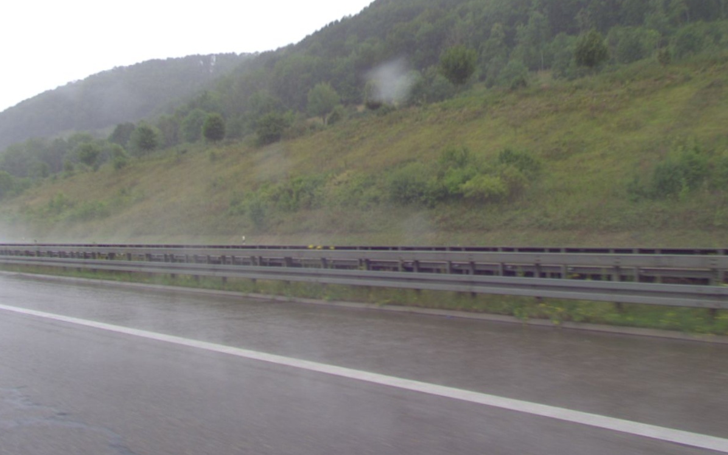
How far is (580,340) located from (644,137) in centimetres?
3714

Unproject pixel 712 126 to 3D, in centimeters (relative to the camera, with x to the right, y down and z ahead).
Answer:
(2294, -648, 4033)

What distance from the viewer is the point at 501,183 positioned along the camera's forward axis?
40.0m

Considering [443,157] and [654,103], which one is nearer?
[654,103]

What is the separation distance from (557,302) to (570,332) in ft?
2.76

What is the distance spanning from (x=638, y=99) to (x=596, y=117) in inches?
156

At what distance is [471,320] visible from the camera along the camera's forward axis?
11018mm

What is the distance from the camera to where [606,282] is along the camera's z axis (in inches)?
408

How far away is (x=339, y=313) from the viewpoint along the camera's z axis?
13287 mm

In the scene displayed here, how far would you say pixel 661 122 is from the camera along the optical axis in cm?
4369

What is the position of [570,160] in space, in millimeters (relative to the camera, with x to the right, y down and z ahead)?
(14533, -4594, 42977)

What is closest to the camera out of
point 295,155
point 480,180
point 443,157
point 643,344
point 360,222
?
point 643,344

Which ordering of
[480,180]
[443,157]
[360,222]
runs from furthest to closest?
1. [443,157]
2. [360,222]
3. [480,180]

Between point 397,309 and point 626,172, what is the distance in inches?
1218

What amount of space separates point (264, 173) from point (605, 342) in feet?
217

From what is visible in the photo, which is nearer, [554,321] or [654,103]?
[554,321]

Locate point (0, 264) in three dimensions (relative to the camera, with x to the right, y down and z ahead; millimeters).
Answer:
(-16592, 1638, 27469)

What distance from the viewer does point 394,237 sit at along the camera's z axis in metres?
41.3

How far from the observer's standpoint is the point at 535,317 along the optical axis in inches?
406

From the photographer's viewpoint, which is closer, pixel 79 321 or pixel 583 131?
pixel 79 321

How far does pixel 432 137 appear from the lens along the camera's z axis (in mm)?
60774

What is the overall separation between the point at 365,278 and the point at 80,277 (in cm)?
1428

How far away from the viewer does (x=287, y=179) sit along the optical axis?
214 ft
